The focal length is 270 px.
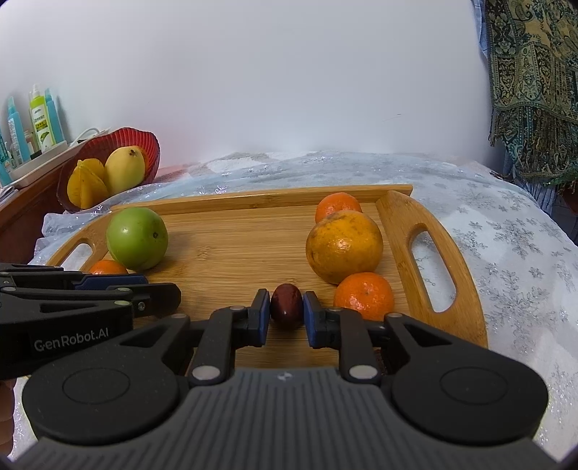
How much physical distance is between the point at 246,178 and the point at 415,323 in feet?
1.069

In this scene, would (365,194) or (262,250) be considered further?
(365,194)

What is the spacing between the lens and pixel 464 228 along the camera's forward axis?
0.238 metres

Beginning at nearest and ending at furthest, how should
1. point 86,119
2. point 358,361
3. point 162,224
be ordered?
point 358,361 → point 162,224 → point 86,119

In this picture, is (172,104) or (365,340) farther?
(172,104)

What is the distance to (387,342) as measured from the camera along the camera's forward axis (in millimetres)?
83

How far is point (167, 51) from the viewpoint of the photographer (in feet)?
1.503

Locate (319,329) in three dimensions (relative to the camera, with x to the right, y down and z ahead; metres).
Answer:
(0.012, 0.038, 0.097)

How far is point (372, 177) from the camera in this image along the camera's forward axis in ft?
1.196

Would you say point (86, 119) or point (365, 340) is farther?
point (86, 119)

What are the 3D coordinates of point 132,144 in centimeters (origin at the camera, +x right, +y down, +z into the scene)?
(-31.8, -17.8, 46.8)

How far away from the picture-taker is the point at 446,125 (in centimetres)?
48.9

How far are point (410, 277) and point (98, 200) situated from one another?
0.428 meters

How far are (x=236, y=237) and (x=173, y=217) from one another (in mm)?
102

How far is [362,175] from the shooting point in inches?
14.69

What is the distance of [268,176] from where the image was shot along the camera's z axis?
1.262 ft

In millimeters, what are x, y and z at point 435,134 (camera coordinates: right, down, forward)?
(331, -214, 505)

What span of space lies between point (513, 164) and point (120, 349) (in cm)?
56.6

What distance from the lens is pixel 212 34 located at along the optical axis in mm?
437

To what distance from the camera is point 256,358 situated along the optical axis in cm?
14.8

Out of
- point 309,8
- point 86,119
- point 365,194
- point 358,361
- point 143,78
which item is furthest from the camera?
point 86,119

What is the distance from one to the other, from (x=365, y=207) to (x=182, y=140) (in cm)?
48.8

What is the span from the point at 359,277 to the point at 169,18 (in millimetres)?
635
